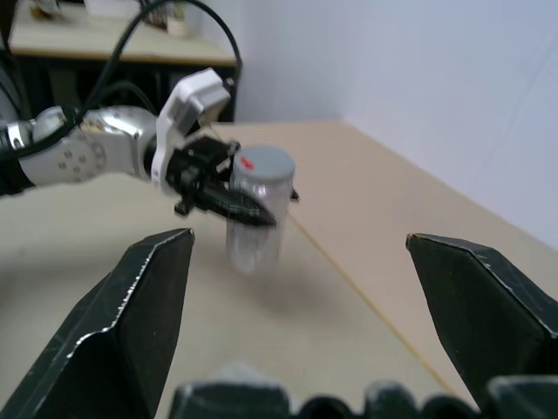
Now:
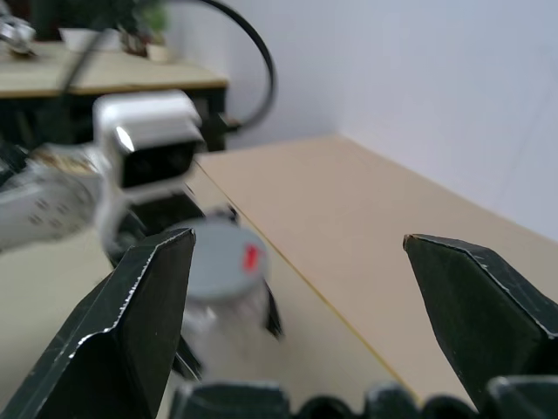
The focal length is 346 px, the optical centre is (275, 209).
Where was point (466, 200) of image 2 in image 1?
[447, 185]
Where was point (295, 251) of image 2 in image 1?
[295, 208]
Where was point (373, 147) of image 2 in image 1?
[372, 134]
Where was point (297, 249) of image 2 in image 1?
[297, 206]
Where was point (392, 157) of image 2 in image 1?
[388, 144]
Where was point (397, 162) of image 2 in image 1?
[391, 149]
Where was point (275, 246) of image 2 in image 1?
hidden
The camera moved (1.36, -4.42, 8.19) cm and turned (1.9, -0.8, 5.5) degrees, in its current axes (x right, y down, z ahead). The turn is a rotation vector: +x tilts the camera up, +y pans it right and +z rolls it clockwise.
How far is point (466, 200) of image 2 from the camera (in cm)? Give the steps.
Same point in image 1: (447, 185)
Lens distortion: small
Without the rotation = (447, 185) rotated by (-1.9, 0.8, -5.5) degrees = (450, 180)
Shift in y = 180 - 200 = -20 px
Pixels from centre = 180 - 209 = -29 px
Depth = (focal length * move down - pixels from centre * move ahead) / shift = (346 * (-4.42) - (-29) * 8.19) / (-20) = (-1529.32 - (-237.51)) / (-20) = -1291.81 / (-20) = 64.6 cm
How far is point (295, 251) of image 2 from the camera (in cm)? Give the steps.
Same point in image 1: (295, 208)
Lens distortion: small
Without the rotation = (295, 208) rotated by (-1.9, 0.8, -5.5) degrees = (300, 217)
Shift in y = 217 - 251 = -34 px
Pixels from centre = 217 - 209 = 8 px
Depth = (focal length * move down - pixels from centre * move ahead) / shift = (346 * (-4.42) - 8 * 8.19) / (-34) = (-1529.32 - 65.52) / (-34) = -1594.84 / (-34) = 46.9 cm
